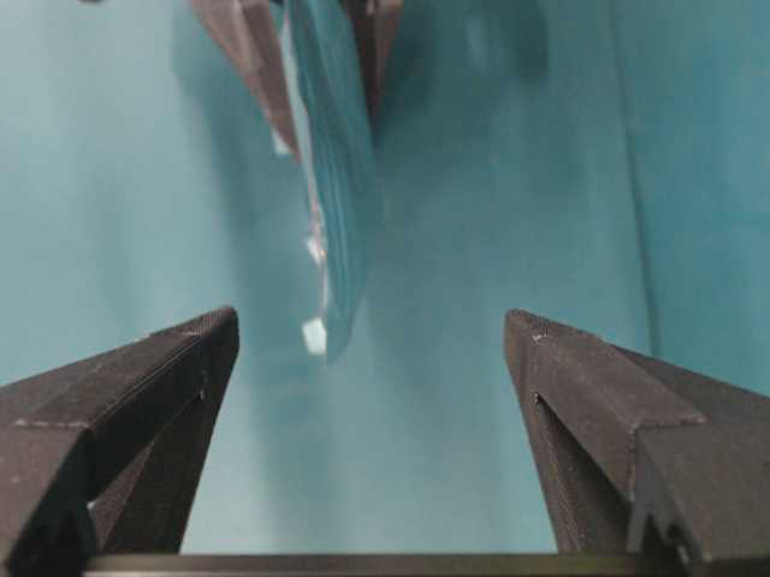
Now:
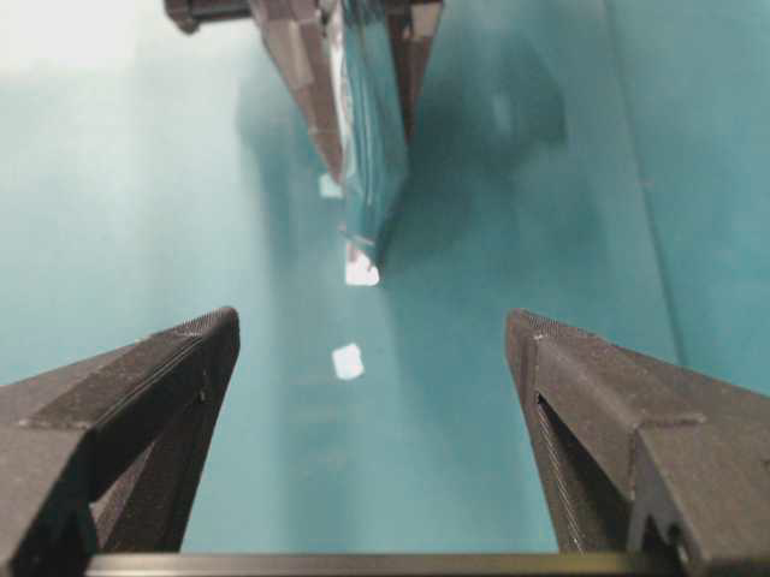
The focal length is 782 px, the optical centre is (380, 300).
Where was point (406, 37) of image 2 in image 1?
[370, 12]
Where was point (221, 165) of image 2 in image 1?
[161, 121]
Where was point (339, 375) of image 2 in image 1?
[311, 350]
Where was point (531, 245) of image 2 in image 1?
[506, 200]
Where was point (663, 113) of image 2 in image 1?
[655, 36]
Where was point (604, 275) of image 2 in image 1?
[581, 230]
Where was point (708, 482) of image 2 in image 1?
on the gripper
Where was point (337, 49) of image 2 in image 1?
[296, 103]
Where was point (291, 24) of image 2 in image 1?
[233, 7]
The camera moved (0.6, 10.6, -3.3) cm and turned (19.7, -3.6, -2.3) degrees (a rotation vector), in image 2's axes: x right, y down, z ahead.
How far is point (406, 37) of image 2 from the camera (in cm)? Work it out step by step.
Match in image 1: (370, 12)
Lens distortion: small
With the camera's turn undone = (370, 12) rotated by (-19.7, 3.6, 2.3) degrees = (424, 294)
Disparity in y = 294 - 37 = 257 px
Pixels from centre = 294 - 300 = -6 px
Depth = (focal length * move down - pixels from centre * move ahead) / disparity = (782 * 10.6 - (-6) * (-3.3)) / 257 = (8289.2 - 19.8) / 257 = 8269.4 / 257 = 32.2 cm
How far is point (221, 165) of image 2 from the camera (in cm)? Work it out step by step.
Match in image 1: (161, 121)
Lens distortion: small
With the camera's turn undone = (161, 121) rotated by (-19.7, 3.6, 2.3) degrees = (219, 387)
Disparity in y = 387 - 165 = 222 px
Pixels from centre = 387 - 300 = 87 px
Depth = (focal length * move down - pixels from centre * move ahead) / disparity = (782 * 10.6 - 87 * (-3.3)) / 222 = (8289.2 - (-287.1)) / 222 = 8576.3 / 222 = 38.6 cm
